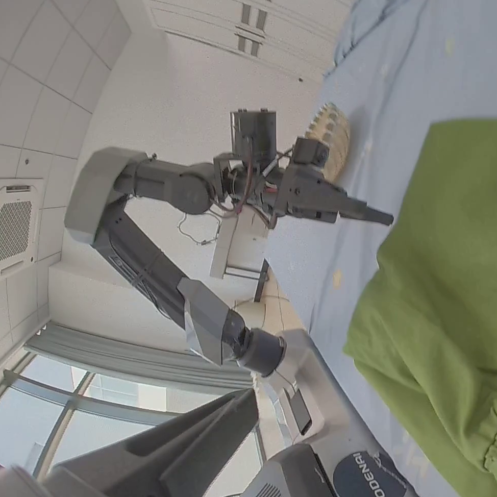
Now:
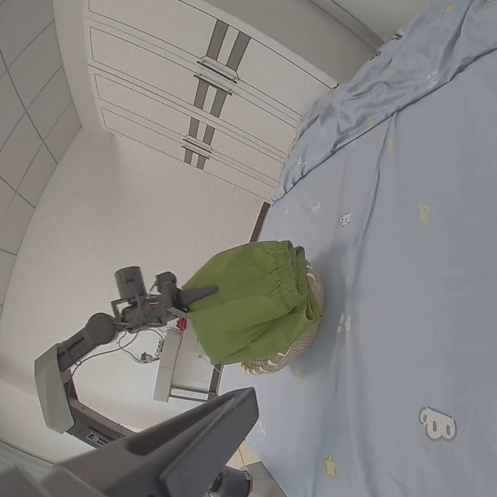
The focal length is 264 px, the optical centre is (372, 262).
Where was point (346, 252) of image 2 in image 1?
[377, 88]
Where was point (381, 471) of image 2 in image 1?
[374, 268]
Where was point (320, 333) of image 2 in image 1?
[347, 165]
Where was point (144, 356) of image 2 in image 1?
[203, 241]
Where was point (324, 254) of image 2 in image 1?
[361, 103]
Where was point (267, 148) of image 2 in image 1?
[322, 30]
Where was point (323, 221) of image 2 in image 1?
[365, 76]
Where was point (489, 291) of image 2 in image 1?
[491, 89]
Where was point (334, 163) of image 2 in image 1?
[382, 27]
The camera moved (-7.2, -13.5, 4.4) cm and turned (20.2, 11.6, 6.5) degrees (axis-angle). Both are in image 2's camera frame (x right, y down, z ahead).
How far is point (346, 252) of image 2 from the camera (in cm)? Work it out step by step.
In image 1: (377, 88)
Lens distortion: too large to triangulate
Depth ≈ 54.0 cm
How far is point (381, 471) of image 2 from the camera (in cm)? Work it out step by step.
In image 1: (374, 268)
Lens distortion: too large to triangulate
Depth ≈ 28.9 cm
